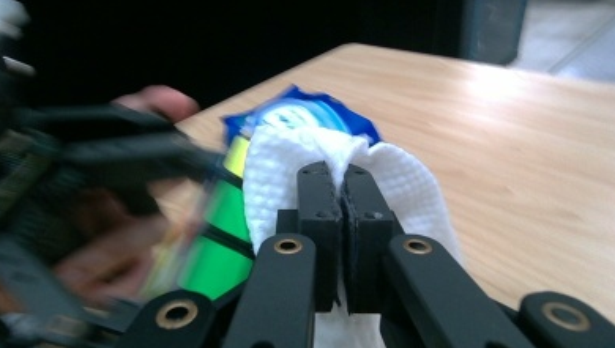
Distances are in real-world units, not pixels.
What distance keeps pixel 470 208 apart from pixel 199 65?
3.384ft

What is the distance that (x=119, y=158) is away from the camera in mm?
144

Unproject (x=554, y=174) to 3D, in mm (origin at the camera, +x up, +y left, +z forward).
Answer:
(0, -218, 303)

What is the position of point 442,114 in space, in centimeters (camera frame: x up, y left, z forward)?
(7.2, -16.2, 41.2)

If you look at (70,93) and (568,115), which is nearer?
(568,115)

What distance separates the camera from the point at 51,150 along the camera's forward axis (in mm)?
134

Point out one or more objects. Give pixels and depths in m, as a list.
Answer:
- cube (215,249): 0.121 m
- white wipe (275,178): 0.105 m

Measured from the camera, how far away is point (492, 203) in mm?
287

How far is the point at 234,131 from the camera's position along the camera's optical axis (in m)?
0.392

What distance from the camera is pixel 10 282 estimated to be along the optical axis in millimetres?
104

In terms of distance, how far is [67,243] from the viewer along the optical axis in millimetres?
154

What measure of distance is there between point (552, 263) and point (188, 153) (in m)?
0.247

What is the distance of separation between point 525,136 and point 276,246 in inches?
14.54

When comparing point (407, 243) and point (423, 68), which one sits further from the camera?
point (423, 68)

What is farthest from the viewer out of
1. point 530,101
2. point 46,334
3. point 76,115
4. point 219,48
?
point 219,48

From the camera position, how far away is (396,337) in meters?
0.065

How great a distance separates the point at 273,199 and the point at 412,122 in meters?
0.344

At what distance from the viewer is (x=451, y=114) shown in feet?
1.339
